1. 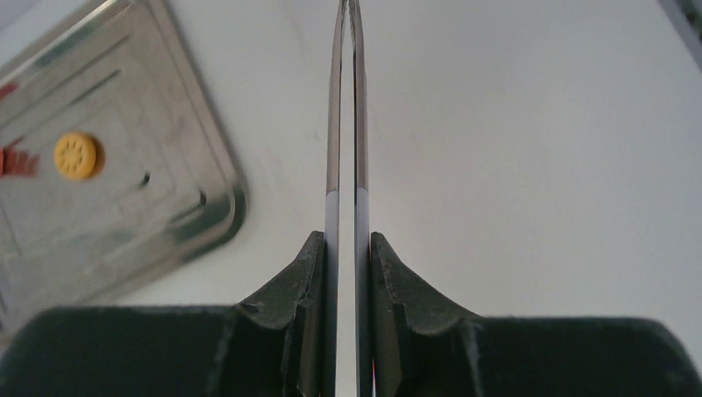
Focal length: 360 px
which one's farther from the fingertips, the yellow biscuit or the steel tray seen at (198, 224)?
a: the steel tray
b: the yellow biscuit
b
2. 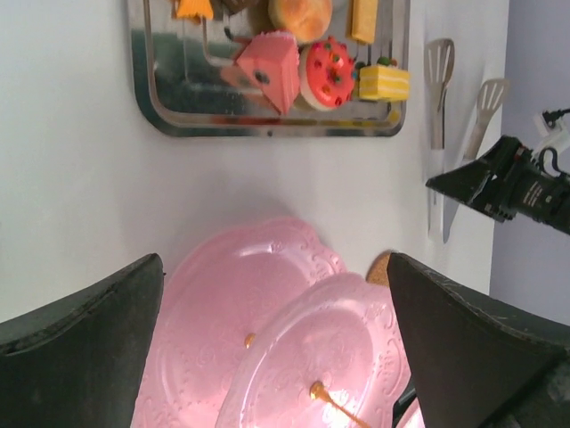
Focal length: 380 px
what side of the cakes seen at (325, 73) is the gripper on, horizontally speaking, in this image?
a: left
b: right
a
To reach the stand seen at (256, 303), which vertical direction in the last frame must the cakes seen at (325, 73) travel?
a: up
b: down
b
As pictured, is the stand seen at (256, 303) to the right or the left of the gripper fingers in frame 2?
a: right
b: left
b
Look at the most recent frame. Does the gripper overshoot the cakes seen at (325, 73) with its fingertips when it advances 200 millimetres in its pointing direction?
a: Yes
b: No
b
